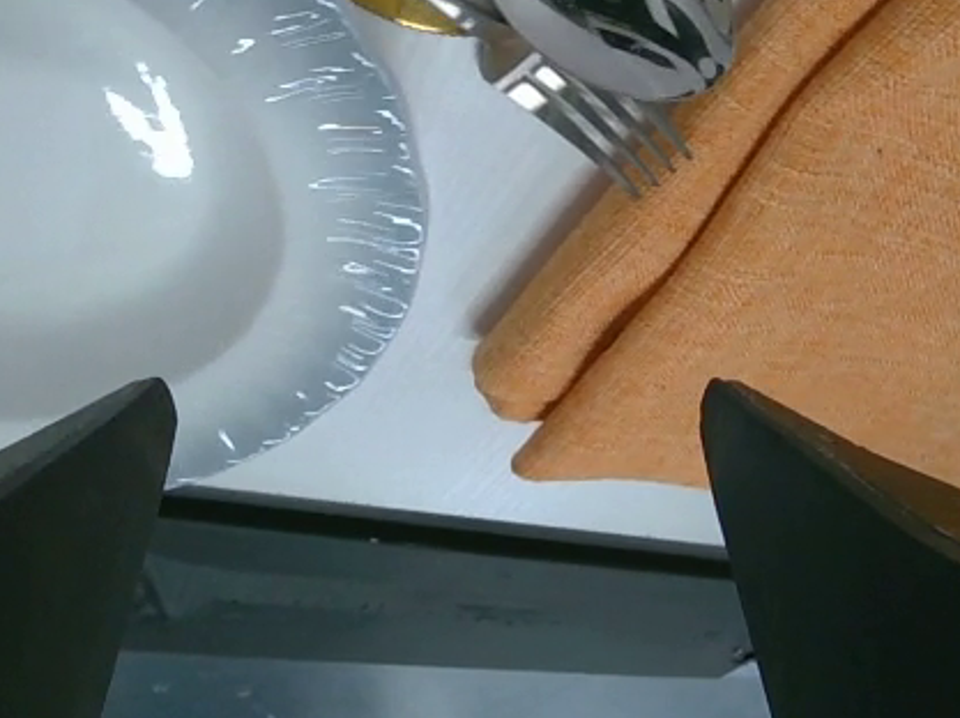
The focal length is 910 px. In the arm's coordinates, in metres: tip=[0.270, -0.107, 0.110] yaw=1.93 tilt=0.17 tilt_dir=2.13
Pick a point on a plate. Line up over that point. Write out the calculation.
Plate: pixel (56, 139)
Where the gripper would land: (363, 162)
Error right in the image ≈ -0.070 m
Error up in the image ≈ -0.013 m (measured in the arm's xy plane; from this camera angle, the point appears above the landing spot)
Image right, in the arm's axes = (cos(yaw), sin(yaw)) = (cos(1.93), sin(1.93)) = (-0.352, 0.936)
Image up, in the arm's axes = (-sin(yaw), cos(yaw)) = (-0.936, -0.352)
Move = error right × image right + error up × image up = -0.070 × (-0.352, 0.936) + (-0.013) × (-0.936, -0.352) = (0.037, -0.061) m
New position = tip + move = (0.270, -0.107) + (0.037, -0.061) = (0.307, -0.168) m
Length of the move = √(0.037² + (-0.061)²) = 0.071 m
Lined up before the move (within 0.02 m)? 0.071 ≥ 0.02, so no
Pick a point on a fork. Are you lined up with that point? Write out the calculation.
Fork: pixel (613, 130)
Where the gripper would land: (363, 162)
Error right in the image ≈ 0.065 m
Error up in the image ≈ -0.019 m (measured in the arm's xy plane; from this camera angle, the point appears above the landing spot)
Image right, in the arm's axes = (cos(yaw), sin(yaw)) = (cos(1.93), sin(1.93)) = (-0.352, 0.936)
Image up, in the arm's axes = (-sin(yaw), cos(yaw)) = (-0.936, -0.352)
Move = error right × image right + error up × image up = 0.065 × (-0.352, 0.936) + (-0.019) × (-0.936, -0.352) = (-0.005, 0.068) m
New position = tip + move = (0.270, -0.107) + (-0.005, 0.068) = (0.265, -0.039) m
Length of the move = √((-0.005)² + 0.068²) = 0.068 m
Lined up (within 0.02 m)? 0.068 ≥ 0.02, so no
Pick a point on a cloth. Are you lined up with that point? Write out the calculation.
Cloth: pixel (910, 238)
Where the gripper would land: (363, 162)
Error right in the image ≈ 0.166 m
Error up in the image ≈ -0.069 m
Image right, in the arm's axes = (cos(yaw), sin(yaw)) = (cos(1.93), sin(1.93)) = (-0.352, 0.936)
Image up, in the arm's axes = (-sin(yaw), cos(yaw)) = (-0.936, -0.352)
Move = error right × image right + error up × image up = 0.166 × (-0.352, 0.936) + (-0.069) × (-0.936, -0.352) = (0.006, 0.180) m
New position = tip + move = (0.270, -0.107) + (0.006, 0.180) = (0.276, 0.073) m
Length of the move = √(0.006² + 0.180²) = 0.180 m
Lined up (within 0.02 m)? 0.180 ≥ 0.02, so no
